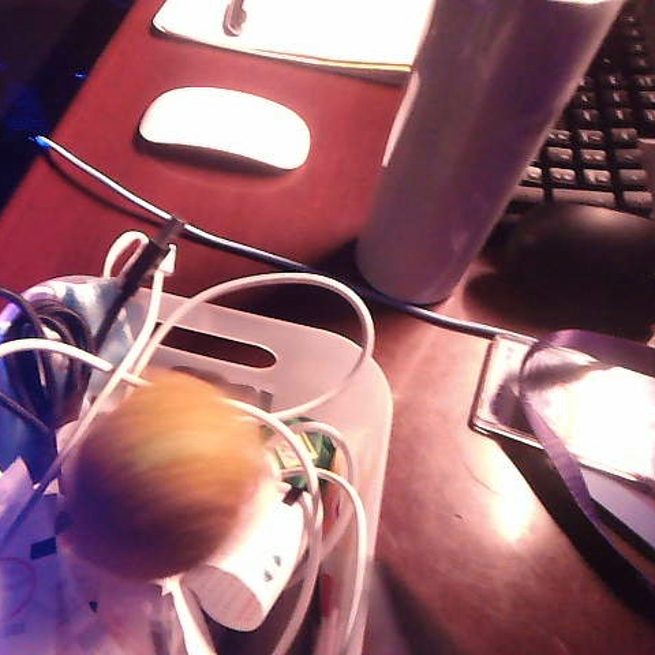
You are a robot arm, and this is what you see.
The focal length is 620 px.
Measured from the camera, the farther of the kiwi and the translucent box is the translucent box.
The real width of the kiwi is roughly 55 mm.
